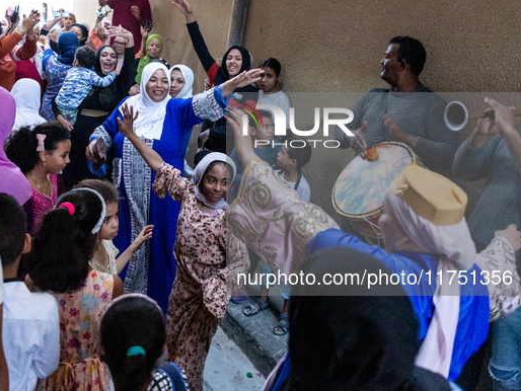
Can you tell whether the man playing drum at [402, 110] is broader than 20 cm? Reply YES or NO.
YES.
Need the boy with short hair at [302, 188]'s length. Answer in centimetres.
90
